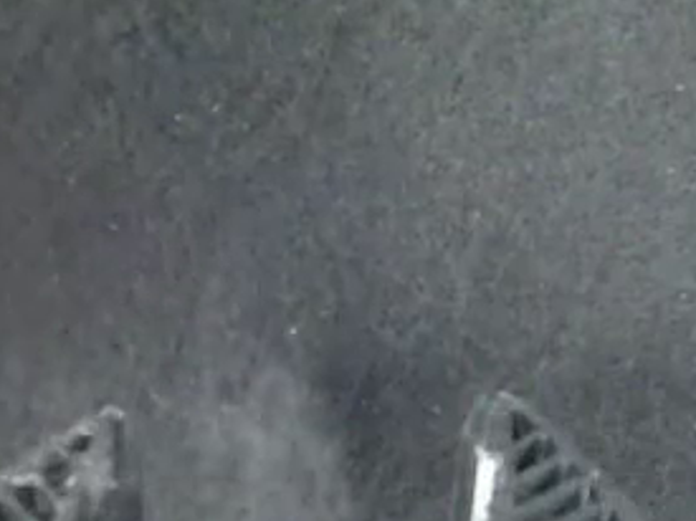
How far away from the viewer does pixel <578, 365> sit? Tell me briefly.
Pixel <578, 365> sits about 6.4 inches away.
Could you estimate how far pixel <229, 271> is from the camera? Tell me briefly.
Its depth is about 6.5 inches.
Taking 2.7 inches as the threshold, is pixel <580, 385> beyond it from the camera?
Yes
How far from the camera would you say pixel <598, 266> is? Tell me briefly.
Depth: 6.5 inches.
Find the depth of pixel <575, 312>. Tell me briefly.
It's about 6.5 inches away.
Give the 3D distance separating pixel <229, 271> and pixel <598, 266>. Tell me briefly.
2.0 inches or so.
